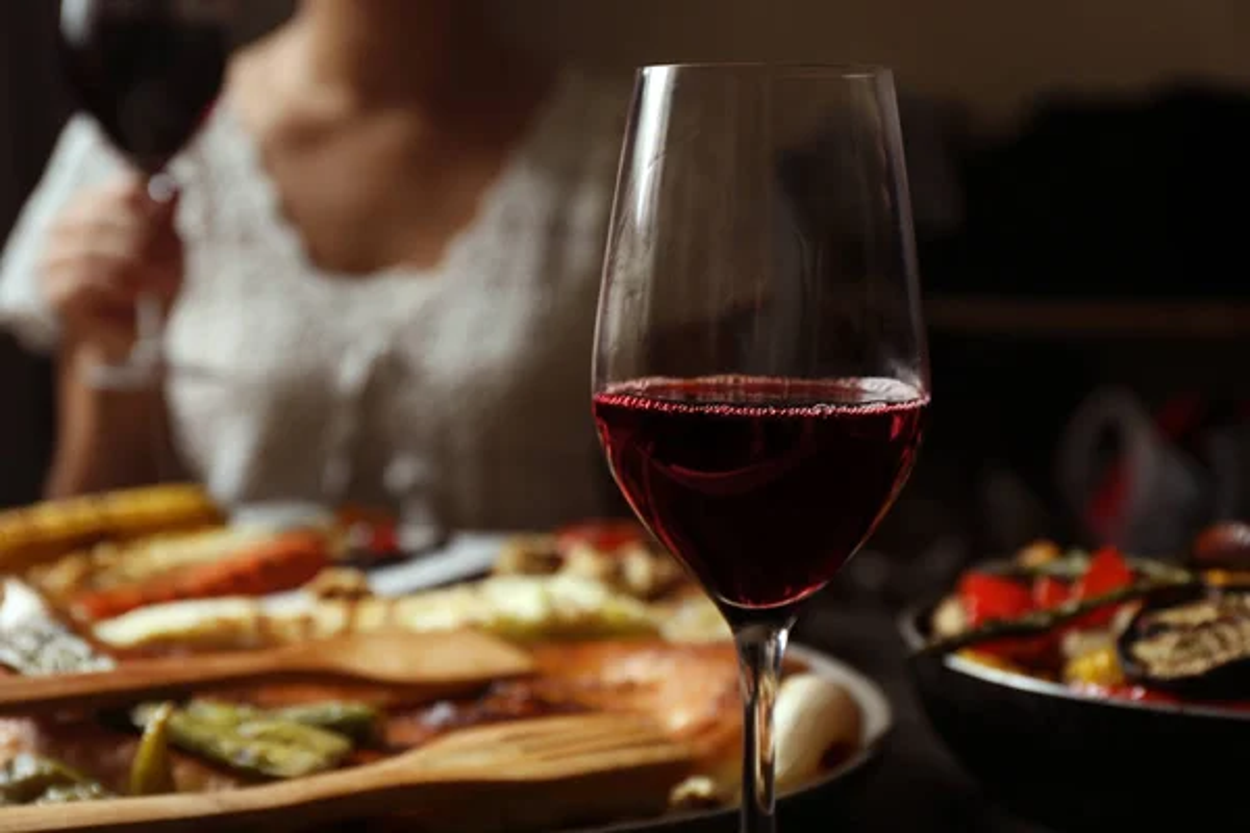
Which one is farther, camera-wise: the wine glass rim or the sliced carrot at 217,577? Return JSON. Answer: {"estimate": "sliced carrot"}
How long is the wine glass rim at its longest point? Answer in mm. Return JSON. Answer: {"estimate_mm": 62}
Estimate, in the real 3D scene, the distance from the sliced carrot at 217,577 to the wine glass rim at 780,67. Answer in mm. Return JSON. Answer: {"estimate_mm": 413}
